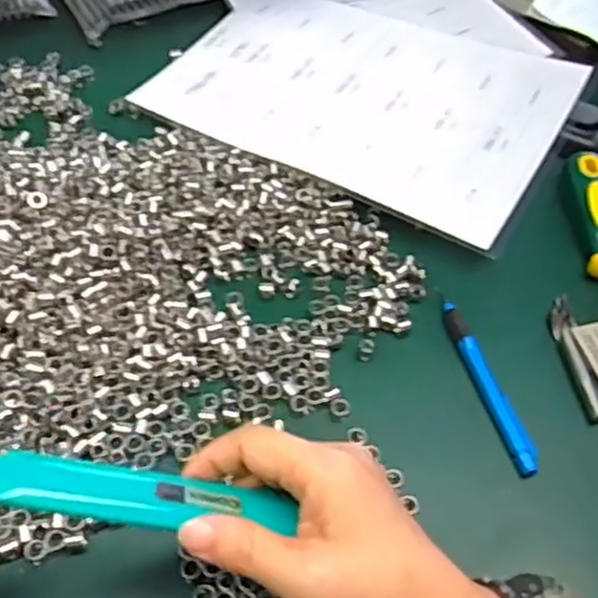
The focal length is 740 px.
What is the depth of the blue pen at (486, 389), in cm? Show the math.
Opposite edges: (446, 301), (534, 475)
Real size across the view ≈ 11.3 cm
Size in the image = sqrt((534 - 446)^2 + (475 - 301)^2) = 195 px
Distance = focal length * real size / size in the image = 740 * 11.3 / 195 = 42.9 cm
